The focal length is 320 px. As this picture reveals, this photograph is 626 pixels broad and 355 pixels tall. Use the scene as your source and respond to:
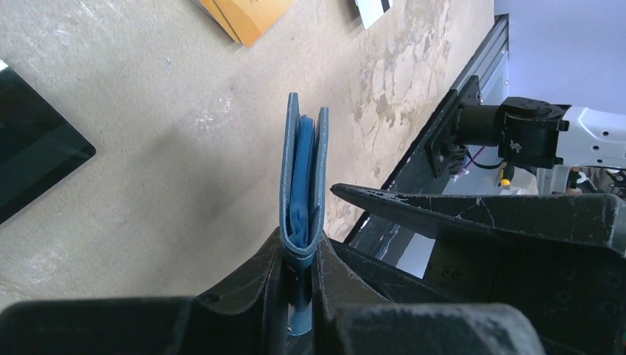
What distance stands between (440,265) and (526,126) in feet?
1.052

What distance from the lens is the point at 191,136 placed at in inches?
7.87

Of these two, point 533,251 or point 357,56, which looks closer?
point 533,251

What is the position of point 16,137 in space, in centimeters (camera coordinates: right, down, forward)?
(-12.5, -1.7, 13.0)

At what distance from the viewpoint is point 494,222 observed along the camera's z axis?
0.454 ft

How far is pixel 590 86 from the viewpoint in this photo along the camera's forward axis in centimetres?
61.8

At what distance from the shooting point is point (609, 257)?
0.116 meters

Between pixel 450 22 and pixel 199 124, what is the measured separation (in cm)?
41.1

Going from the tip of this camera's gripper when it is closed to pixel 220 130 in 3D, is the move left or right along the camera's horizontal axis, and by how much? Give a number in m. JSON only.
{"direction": "left", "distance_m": 0.058}

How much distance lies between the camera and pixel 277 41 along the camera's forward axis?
0.235m

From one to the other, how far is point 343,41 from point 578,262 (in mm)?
243

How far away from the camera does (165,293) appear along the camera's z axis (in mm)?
206

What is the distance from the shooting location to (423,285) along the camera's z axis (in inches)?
5.54

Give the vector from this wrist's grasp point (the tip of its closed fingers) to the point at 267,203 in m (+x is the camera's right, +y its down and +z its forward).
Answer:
(-0.033, -0.005, 0.110)

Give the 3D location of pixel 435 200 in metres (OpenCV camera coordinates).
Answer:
(0.057, 0.010, 0.154)

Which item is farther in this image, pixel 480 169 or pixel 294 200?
pixel 480 169

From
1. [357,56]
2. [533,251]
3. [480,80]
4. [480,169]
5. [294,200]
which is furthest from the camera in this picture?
[480,169]

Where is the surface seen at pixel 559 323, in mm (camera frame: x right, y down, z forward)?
(93, 55, 121)

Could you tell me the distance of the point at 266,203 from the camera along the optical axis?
256 millimetres

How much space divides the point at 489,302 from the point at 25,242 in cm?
22.1

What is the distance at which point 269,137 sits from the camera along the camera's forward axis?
0.809ft

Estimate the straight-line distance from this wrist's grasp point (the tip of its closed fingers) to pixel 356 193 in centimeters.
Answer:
3.8

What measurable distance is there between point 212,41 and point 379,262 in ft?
0.544

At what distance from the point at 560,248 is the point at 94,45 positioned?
0.230 metres

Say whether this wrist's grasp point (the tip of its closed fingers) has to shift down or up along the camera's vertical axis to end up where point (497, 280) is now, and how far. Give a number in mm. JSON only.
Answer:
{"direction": "down", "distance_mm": 23}

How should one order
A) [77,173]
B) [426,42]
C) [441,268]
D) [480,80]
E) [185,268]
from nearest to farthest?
[77,173]
[441,268]
[185,268]
[426,42]
[480,80]
